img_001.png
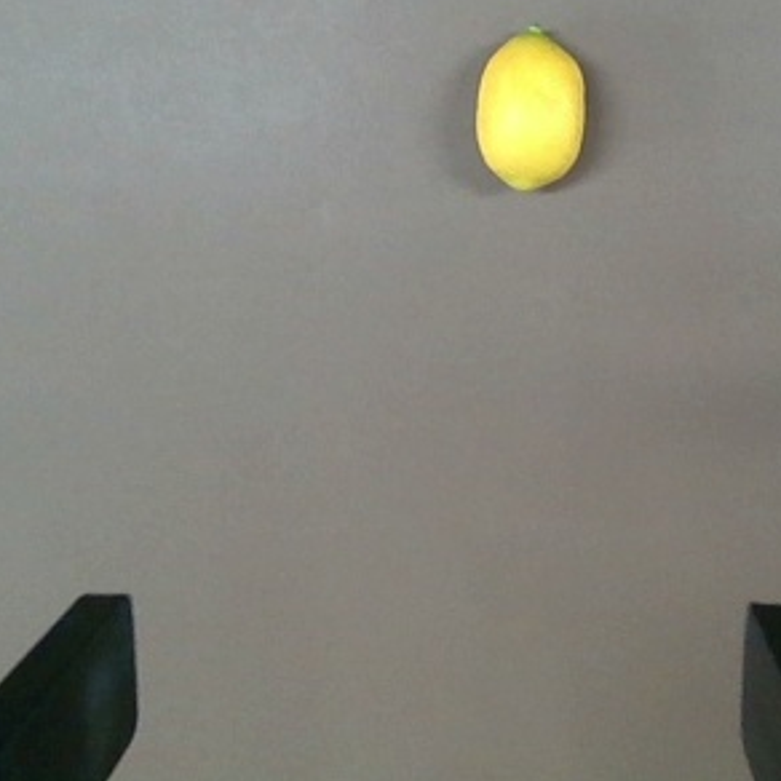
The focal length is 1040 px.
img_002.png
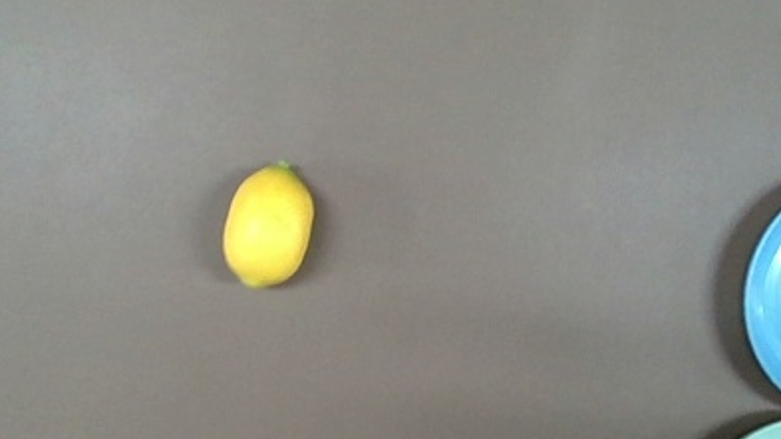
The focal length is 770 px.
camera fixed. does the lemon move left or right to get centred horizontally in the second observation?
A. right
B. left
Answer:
A. right
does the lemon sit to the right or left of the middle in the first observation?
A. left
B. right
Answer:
B. right
